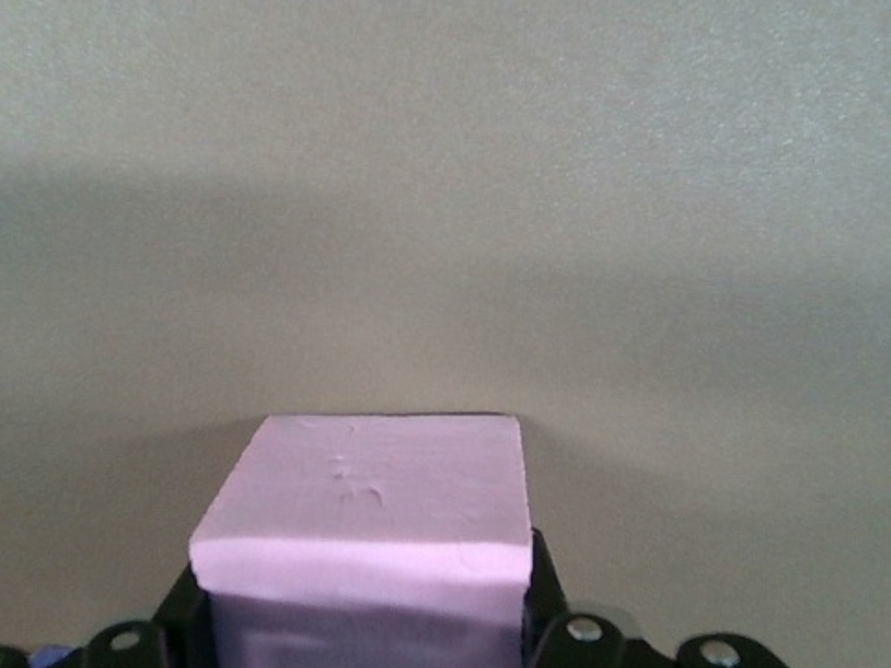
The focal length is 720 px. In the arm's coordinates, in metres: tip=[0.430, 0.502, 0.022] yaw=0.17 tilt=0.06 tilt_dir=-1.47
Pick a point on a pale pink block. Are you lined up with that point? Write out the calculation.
Pale pink block: at (366, 544)
Where the gripper would land: (374, 557)
Gap right in the picture ≈ 0.002 m
Gap up in the picture ≈ 0.024 m
Picture right, in the arm's axes = (cos(yaw), sin(yaw)) = (cos(0.17), sin(0.17)) = (0.986, 0.169)
Picture up, in the arm's axes = (-sin(yaw), cos(yaw)) = (-0.169, 0.986)
Move = gap right × picture right + gap up × picture up = 0.002 × (0.986, 0.169) + 0.024 × (-0.169, 0.986) = (-0.002, 0.024) m
New position = tip + move = (0.430, 0.502) + (-0.002, 0.024) = (0.428, 0.526) m
Distance to move = √((-0.002)² + 0.024²) = 0.024 m
Lined up (within 0.02 m)? 0.024 ≥ 0.02, so no
